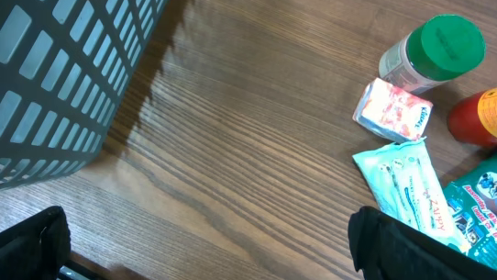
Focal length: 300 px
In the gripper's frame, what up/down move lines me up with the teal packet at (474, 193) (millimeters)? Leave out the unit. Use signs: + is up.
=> -150
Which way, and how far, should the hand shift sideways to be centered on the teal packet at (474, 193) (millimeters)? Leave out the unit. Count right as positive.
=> 294
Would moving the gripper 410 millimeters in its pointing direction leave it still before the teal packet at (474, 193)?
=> no
